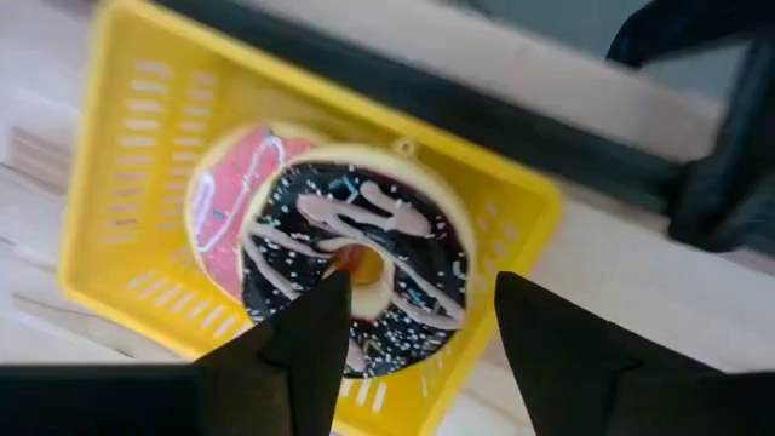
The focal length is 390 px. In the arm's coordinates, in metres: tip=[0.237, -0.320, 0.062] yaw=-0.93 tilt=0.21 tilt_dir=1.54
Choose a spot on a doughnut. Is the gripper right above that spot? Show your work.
Doughnut: at (351, 204)
Going straight down, the gripper lands at: (427, 278)
Error right in the picture ≈ -0.022 m
Error up in the picture ≈ 0.022 m
Picture right, in the arm's axes = (cos(yaw), sin(yaw)) = (cos(-0.93), sin(-0.93)) = (0.598, -0.802)
Picture up, in the arm's axes = (-sin(yaw), cos(yaw)) = (0.802, 0.598)
Move = error right · picture right + error up · picture up = -0.022 · (0.598, -0.802) + 0.022 · (0.802, 0.598) = (0.004, 0.031) m
New position = tip + move = (0.237, -0.320) + (0.004, 0.031) = (0.241, -0.289) m
Length of the move = √(0.004² + 0.031²) = 0.031 m
Lined up (within 0.02 m)? 0.031 ≥ 0.02, so no
